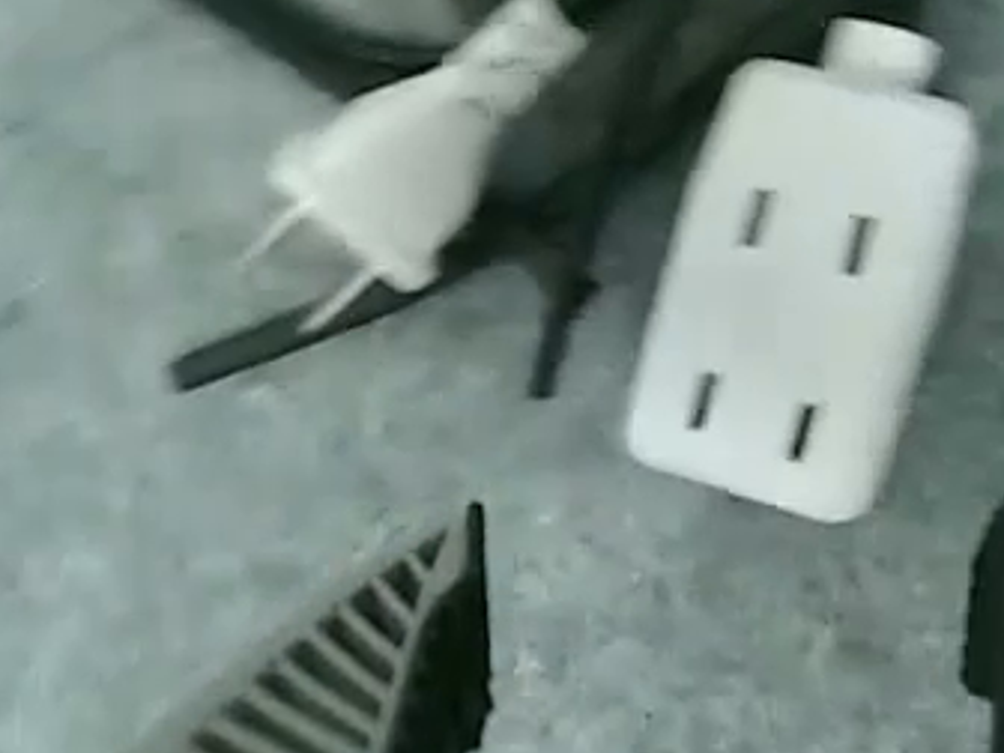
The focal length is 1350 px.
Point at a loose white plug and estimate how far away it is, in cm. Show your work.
Position in the image: (398, 165)
Endpoints: (378, 87), (466, 222)
Apparent size = √((466 - 378)² + (222 - 87)²) = 161 px
Real size ≈ 2.0 cm
Depth = focal length · real size / apparent size = 1350 · 2.0 / 161 = 16.8 cm
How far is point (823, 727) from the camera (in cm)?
17.9
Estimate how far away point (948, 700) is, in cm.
17.3
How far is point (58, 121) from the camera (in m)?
0.21
